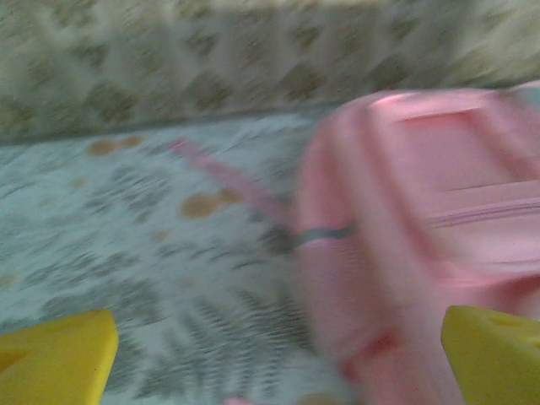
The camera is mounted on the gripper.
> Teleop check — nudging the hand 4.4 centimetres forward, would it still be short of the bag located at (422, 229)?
yes
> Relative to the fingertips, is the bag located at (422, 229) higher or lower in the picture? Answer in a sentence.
The bag located at (422, 229) is higher in the picture.
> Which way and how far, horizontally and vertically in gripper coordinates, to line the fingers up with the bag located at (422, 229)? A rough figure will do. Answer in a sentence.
The gripper should go 8 centimetres to the right and 2 centimetres down.
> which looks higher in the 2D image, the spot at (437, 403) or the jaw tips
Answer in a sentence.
In the 2D image, the jaw tips appear higher than the spot at (437, 403).
